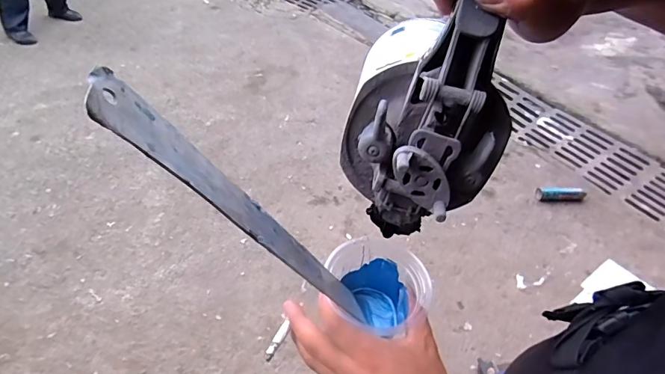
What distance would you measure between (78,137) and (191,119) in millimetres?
535

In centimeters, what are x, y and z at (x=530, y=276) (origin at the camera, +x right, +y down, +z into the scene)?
(73.0, 32.9, 154.8)

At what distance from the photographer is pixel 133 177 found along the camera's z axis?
1.88 metres

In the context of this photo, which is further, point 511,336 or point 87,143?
point 87,143

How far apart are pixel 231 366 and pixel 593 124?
2.32 metres

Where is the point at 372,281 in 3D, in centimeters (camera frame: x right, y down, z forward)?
(3.9, 9.2, 41.2)

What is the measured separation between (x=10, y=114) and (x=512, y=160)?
2.60 metres

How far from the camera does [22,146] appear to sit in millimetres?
2049

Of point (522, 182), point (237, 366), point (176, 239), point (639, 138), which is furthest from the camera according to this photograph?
point (639, 138)

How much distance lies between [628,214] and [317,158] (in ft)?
4.67

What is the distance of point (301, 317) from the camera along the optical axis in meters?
0.37

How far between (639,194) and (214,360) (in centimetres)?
202.1

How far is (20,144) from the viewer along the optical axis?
206.3 cm

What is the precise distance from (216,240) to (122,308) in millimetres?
385

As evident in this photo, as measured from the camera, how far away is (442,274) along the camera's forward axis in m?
1.51

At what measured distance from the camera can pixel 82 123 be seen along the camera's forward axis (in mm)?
2094

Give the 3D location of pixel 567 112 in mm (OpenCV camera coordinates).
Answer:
(1397, -442, 2501)

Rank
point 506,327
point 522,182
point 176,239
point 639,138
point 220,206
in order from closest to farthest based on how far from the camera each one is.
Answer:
point 220,206
point 506,327
point 176,239
point 522,182
point 639,138

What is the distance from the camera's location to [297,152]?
80.53 inches

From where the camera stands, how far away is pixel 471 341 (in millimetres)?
1349

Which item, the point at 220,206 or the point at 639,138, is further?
the point at 639,138

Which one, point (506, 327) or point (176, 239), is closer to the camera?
point (506, 327)

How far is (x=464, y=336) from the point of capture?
4.483 feet
